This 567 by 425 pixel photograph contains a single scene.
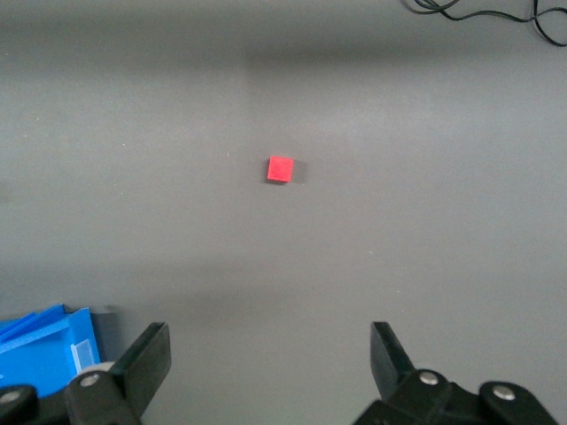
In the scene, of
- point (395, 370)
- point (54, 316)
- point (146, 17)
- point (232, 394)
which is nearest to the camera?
point (395, 370)

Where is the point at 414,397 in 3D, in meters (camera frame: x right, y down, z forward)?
(0.036, 0.051, 0.094)

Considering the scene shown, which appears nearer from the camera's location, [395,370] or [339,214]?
[395,370]

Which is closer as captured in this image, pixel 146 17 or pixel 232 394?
pixel 146 17

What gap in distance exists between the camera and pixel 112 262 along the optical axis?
596 mm

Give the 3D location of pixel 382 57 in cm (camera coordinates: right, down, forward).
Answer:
(15.4, -24.8, 54.3)

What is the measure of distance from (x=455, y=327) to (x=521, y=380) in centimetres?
16.2

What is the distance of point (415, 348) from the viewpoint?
61.0 cm

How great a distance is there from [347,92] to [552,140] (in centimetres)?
34.5

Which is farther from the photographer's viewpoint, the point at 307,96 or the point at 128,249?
the point at 128,249

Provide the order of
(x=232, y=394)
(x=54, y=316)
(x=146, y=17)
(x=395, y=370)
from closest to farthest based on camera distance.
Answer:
1. (x=395, y=370)
2. (x=146, y=17)
3. (x=54, y=316)
4. (x=232, y=394)

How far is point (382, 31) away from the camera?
21.14 inches

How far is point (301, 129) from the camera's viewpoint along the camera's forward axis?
561 mm

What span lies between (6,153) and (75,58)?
0.201 meters

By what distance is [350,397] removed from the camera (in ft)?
2.049

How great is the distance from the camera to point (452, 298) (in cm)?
59.7

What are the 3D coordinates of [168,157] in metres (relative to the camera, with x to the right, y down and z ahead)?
(-0.194, -0.094, 0.569)

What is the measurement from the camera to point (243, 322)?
608 millimetres

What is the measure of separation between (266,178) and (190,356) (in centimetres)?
35.1

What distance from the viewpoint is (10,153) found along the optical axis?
0.575 metres

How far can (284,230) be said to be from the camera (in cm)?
58.5

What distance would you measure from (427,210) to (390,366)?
19.88 inches

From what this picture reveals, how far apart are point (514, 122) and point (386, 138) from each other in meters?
0.209
